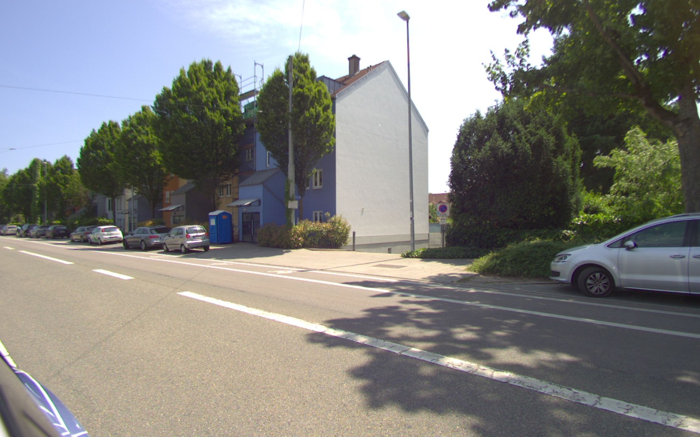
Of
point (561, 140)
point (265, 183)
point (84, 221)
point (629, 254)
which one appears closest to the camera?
point (629, 254)

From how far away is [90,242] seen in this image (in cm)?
3182

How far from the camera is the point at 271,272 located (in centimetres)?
1209

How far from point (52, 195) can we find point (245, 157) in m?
40.2

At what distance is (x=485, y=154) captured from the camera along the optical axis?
14406 mm

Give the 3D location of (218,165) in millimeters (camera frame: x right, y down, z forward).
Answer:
(-11708, -4603, 33283)

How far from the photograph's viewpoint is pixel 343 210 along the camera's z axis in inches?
953

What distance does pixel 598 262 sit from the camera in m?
7.77

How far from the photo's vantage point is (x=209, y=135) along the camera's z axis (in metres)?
25.9

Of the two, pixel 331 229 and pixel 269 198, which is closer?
pixel 331 229

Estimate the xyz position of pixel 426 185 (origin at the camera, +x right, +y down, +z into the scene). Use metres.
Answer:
(6.59, -2.81, 32.26)

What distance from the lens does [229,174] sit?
3215cm

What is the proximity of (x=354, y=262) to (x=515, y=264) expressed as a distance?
240 inches

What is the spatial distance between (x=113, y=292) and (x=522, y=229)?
50.5ft

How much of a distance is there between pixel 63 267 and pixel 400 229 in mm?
21337

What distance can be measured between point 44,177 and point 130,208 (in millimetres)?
33260

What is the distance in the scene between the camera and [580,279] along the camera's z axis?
8.32 meters

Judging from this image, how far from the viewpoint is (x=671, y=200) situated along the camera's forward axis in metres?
13.0

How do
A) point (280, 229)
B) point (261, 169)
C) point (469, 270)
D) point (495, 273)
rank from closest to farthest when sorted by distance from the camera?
1. point (495, 273)
2. point (469, 270)
3. point (280, 229)
4. point (261, 169)

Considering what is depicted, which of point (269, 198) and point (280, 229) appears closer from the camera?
point (280, 229)

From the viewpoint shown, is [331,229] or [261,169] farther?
[261,169]

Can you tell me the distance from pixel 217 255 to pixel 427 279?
13.1m

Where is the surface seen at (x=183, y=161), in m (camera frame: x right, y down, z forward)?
(-11.56, -3.89, 25.91)
